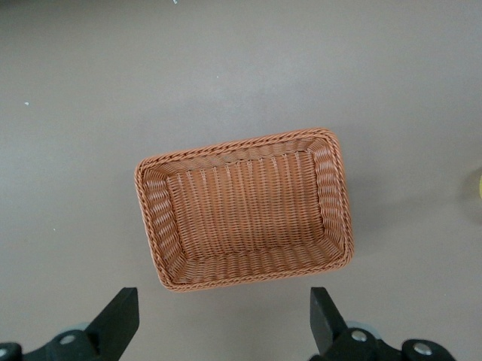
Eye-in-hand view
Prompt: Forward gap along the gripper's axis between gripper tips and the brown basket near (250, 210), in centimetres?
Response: About 38 centimetres, forward only.

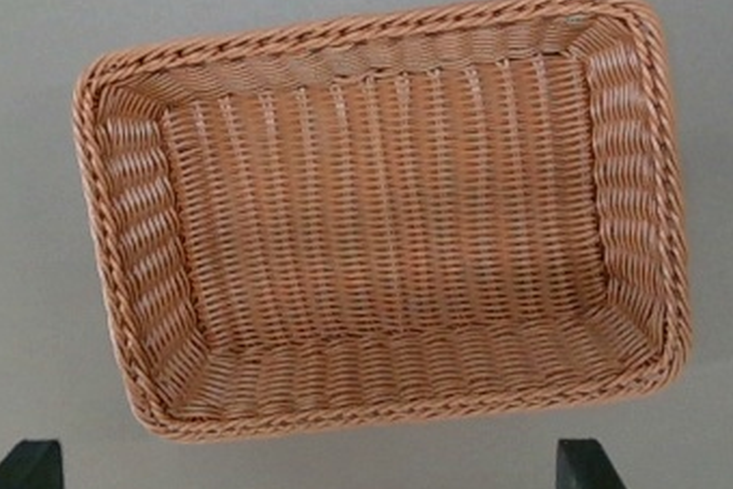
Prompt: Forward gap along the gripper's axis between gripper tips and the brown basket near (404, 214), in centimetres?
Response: About 38 centimetres, forward only.

